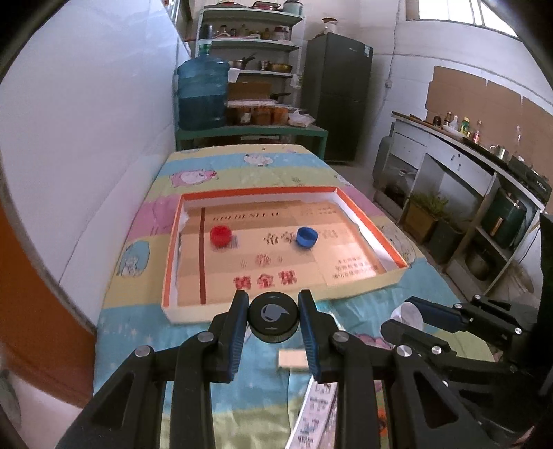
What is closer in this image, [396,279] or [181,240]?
[396,279]

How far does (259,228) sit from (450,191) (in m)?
1.543

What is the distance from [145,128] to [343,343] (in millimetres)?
583

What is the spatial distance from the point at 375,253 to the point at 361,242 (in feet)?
0.098

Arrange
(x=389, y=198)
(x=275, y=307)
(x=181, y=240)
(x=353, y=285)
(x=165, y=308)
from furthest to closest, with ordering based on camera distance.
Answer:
(x=389, y=198) > (x=181, y=240) > (x=353, y=285) > (x=165, y=308) > (x=275, y=307)

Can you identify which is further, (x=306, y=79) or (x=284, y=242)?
(x=306, y=79)

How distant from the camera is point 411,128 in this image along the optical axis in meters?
1.031

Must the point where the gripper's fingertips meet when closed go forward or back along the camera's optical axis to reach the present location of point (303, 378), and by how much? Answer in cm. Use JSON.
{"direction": "forward", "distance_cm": 3.4}

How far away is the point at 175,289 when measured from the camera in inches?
8.66

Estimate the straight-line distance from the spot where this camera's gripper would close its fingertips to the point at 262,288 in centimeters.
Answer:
11.3

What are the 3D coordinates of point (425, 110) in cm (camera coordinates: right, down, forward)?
(135.3, -116.1, 123.9)

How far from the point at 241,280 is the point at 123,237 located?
0.223m

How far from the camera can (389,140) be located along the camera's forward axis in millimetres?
1409

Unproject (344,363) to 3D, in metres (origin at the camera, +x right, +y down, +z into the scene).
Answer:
(0.026, 0.045, 0.065)

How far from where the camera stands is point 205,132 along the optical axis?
0.894 metres

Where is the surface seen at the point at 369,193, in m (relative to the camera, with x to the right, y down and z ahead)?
(0.840, -0.409, 1.689)

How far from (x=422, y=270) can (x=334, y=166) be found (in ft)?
6.853

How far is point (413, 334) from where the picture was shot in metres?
0.107

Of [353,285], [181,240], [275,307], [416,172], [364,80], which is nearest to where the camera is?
[275,307]

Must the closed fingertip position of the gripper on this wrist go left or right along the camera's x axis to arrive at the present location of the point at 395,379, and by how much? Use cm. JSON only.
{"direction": "right", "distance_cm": 4.4}

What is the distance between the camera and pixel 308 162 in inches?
23.79

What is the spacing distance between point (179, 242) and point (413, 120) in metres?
1.456

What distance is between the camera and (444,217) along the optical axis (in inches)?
39.92

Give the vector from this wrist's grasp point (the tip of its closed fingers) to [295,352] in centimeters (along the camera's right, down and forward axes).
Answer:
(2.0, 6.5, 4.0)

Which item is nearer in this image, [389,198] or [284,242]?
[284,242]

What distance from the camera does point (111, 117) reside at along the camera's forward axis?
0.225m

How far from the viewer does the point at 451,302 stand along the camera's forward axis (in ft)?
0.763
